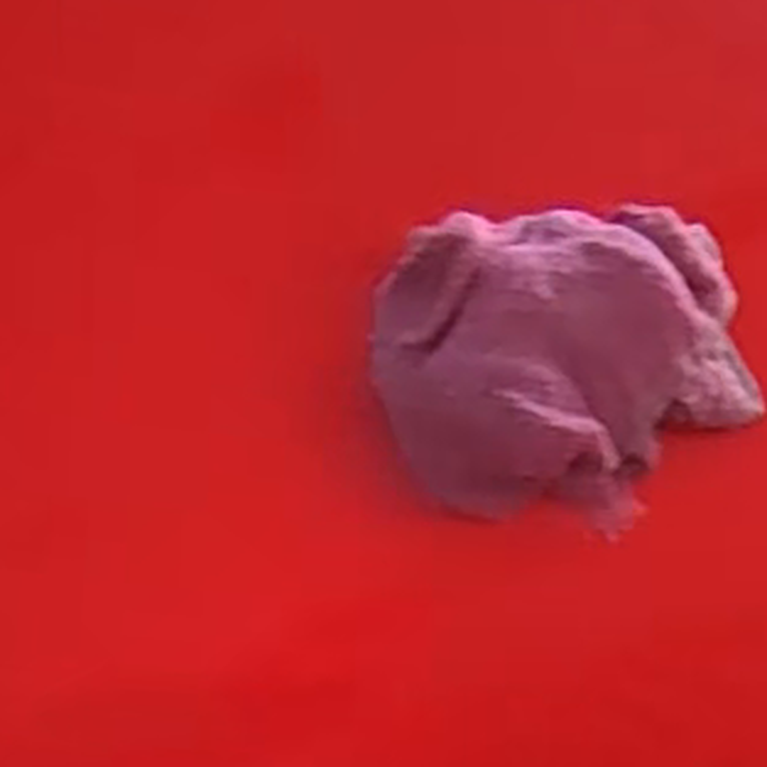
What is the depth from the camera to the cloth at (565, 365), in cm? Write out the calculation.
Opposite edges: (368, 375), (753, 375)
Real size across the line of sight ≈ 14.1 cm
Size in the image = 753 - 368 = 385 px
Focal length ≈ 1470 px
Distance = focal length * real size / size in the image = 1470 * 14.1 / 385 = 53.8 cm
